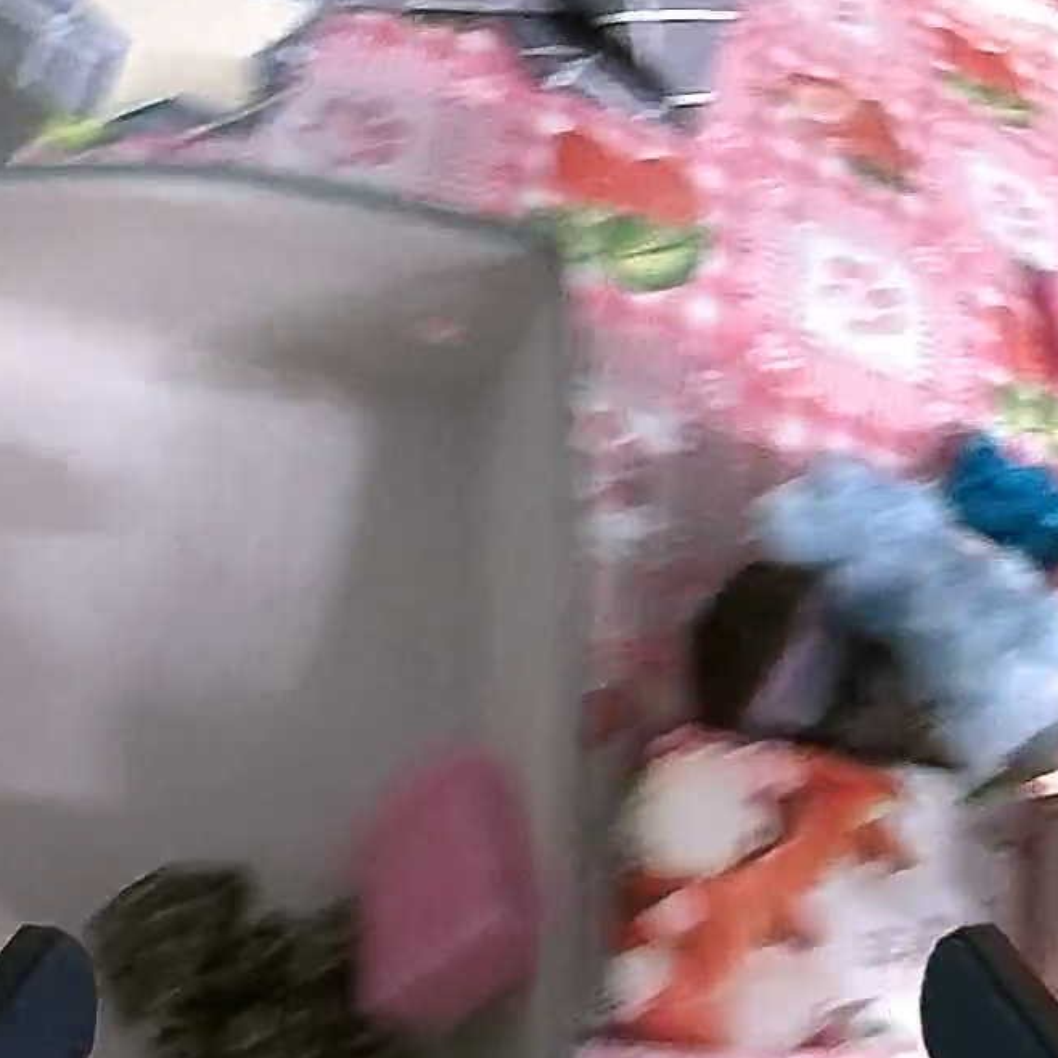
To push the orange-white toy near (740, 877) off the nearer of the photo's left and right edges, which side of it do I poke, left or right?
=> left
When the orange-white toy near (740, 877) is pulled away from the white star near (193, 16), which side of the orange-white toy near (740, 877) goes last, left or right?
=> left
If the pink sponge near (451, 885) drifted to the left in the image, would it gain clearance from the white star near (193, 16)?
=> no
